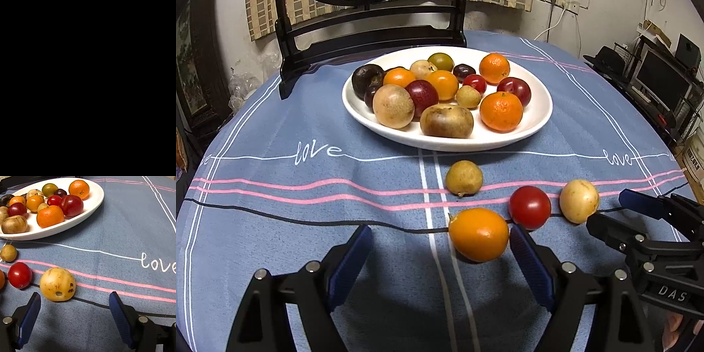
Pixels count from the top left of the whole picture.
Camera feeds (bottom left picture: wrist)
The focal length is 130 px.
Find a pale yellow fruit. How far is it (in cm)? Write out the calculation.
Pixel: (57, 284)
Opposite edges: (39, 286), (75, 282)
Size in pixels = sqrt((75 - 39)**2 + (286 - 282)**2) = 36 px
Real size ~ 3.7 cm
Depth = focal length * real size / size in pixels = 130 * 3.7 / 36 = 13.4 cm
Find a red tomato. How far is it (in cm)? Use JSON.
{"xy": [19, 275], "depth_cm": 14.1}
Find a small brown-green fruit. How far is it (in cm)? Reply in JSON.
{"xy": [8, 253], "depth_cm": 17.3}
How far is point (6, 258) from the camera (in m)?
0.174
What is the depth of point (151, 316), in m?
0.114
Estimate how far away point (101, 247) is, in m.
0.179
